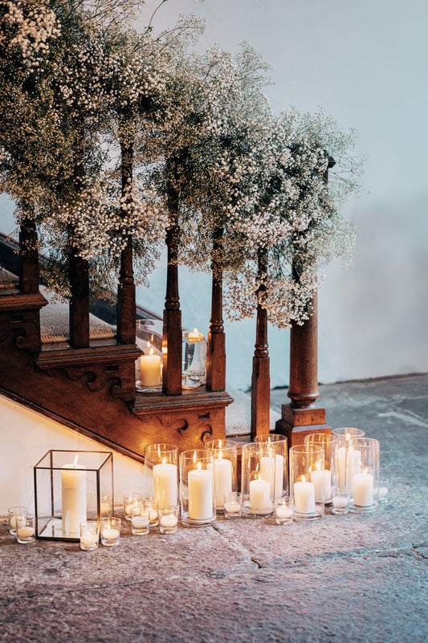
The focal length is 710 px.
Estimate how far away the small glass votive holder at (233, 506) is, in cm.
232.8
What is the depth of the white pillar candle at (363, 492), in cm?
235.2
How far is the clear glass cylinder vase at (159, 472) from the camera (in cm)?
227.1
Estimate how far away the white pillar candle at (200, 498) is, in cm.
219.5
